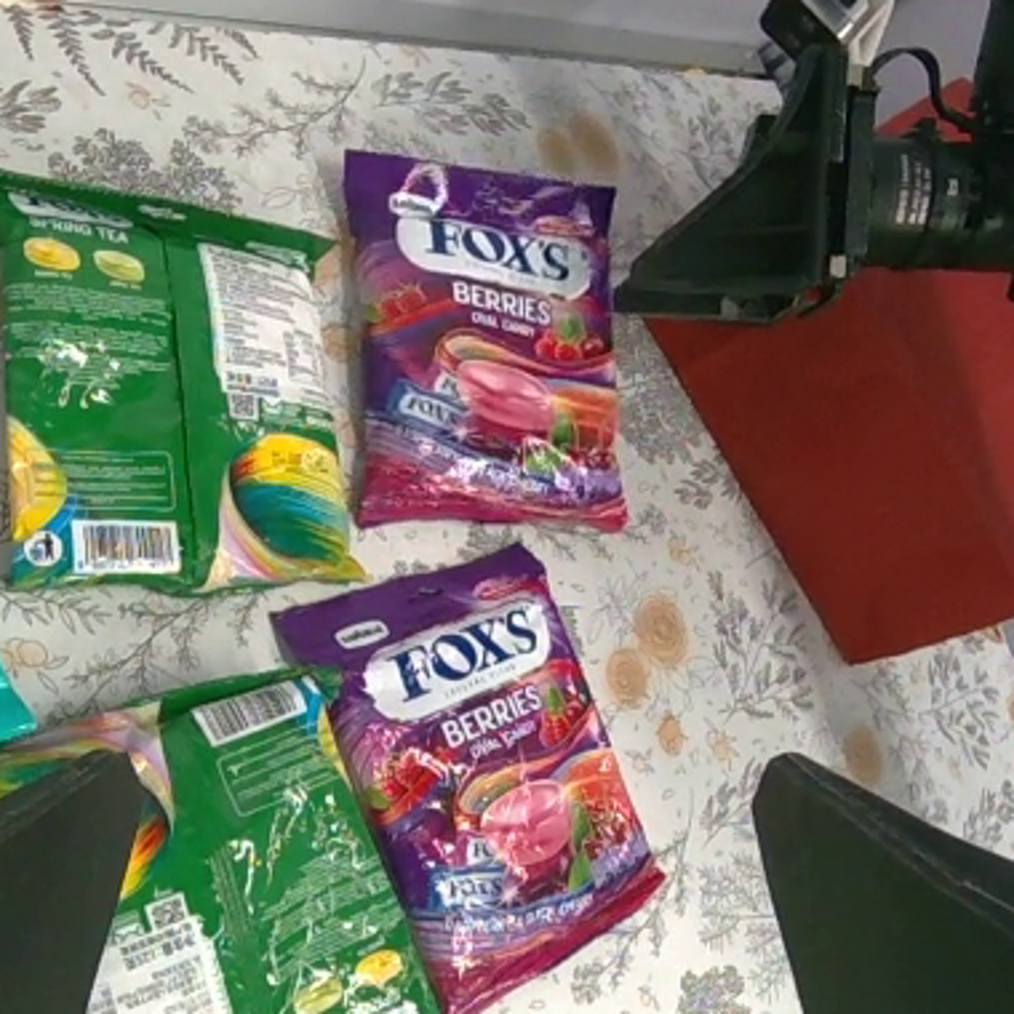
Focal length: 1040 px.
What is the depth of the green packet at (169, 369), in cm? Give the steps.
Physical span ≈ 15.0 cm
Opposite edges: (155, 199), (189, 590)
Apparent span = √((189 - 155)² + (590 - 199)²) = 392 px
Distance = focal length · physical span / apparent span = 1040 · 15.0 / 392 = 39.8 cm
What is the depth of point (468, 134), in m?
0.55
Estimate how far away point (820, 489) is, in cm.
59.0
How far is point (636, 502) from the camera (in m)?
0.56
